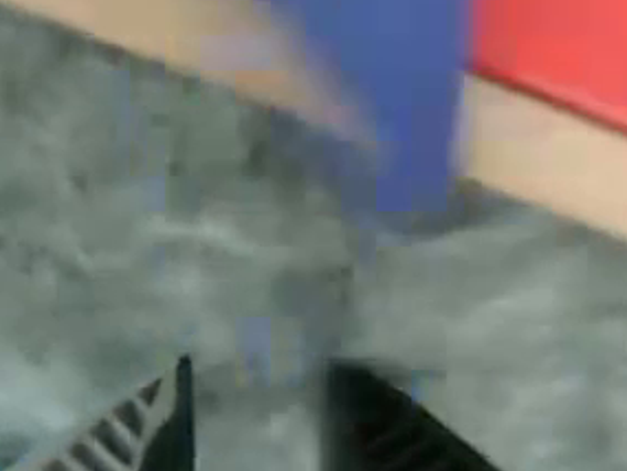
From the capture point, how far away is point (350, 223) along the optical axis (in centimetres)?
10.9

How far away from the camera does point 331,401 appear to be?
0.11 metres

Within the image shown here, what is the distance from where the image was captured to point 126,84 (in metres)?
0.10

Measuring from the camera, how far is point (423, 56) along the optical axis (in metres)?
0.09

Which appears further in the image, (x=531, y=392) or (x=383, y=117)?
(x=531, y=392)

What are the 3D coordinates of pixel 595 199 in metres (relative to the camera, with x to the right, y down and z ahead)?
(0.028, -0.004, 0.102)

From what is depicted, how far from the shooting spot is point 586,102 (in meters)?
0.10

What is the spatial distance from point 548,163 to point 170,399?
47 millimetres

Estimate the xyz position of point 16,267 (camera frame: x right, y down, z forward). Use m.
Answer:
(-0.033, 0.004, 0.112)

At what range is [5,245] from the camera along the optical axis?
0.11 metres

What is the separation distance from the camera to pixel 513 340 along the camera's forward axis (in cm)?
11.4

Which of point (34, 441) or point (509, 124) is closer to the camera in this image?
point (509, 124)

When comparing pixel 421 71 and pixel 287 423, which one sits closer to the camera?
pixel 421 71

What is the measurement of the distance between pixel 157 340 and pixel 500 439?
42 millimetres

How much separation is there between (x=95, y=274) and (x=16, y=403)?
0.02 metres

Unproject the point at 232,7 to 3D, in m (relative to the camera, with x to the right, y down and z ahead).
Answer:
(-0.008, -0.022, 0.096)

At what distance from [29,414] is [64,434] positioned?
0.02 m

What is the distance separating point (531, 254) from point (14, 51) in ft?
0.19

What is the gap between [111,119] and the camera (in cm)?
10.5

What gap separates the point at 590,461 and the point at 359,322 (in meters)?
0.03

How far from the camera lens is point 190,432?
11.4cm
